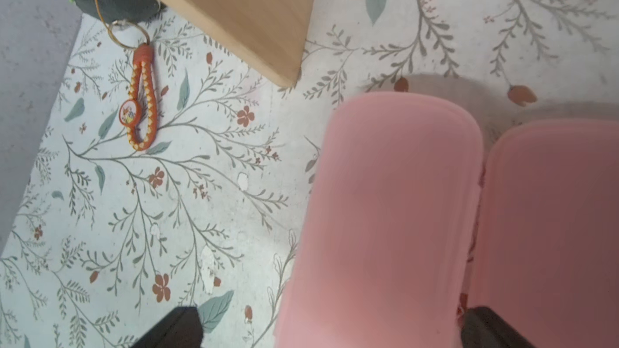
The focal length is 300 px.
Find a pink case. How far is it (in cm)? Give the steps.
Position in the image: (365, 328)
Edge pixels: (298, 251), (460, 285)
Size in pixels = sqrt((460 - 298)^2 + (285 - 251)^2) = 166 px
Actual size ≈ 8.4 cm
Depth = focal length * actual size / size in pixels = 300 * 8.4 / 166 = 15.2 cm
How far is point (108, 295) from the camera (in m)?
0.228
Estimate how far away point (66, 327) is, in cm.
24.1
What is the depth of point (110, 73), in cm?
28.5
